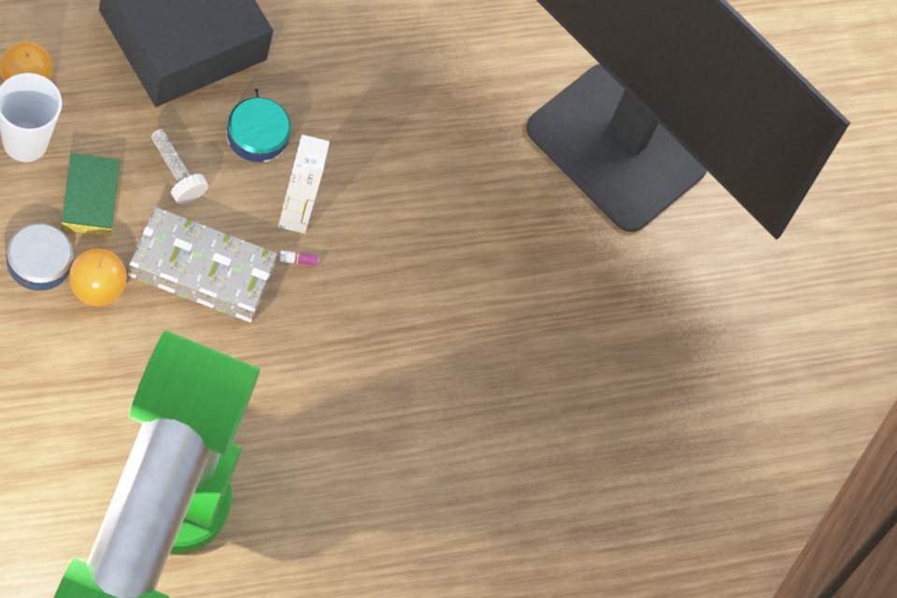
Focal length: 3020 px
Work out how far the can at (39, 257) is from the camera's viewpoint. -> 12.8 ft
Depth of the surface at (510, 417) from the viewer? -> 13.0 ft
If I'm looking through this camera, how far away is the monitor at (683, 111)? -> 12.9 ft
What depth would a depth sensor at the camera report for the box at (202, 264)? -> 12.9 ft
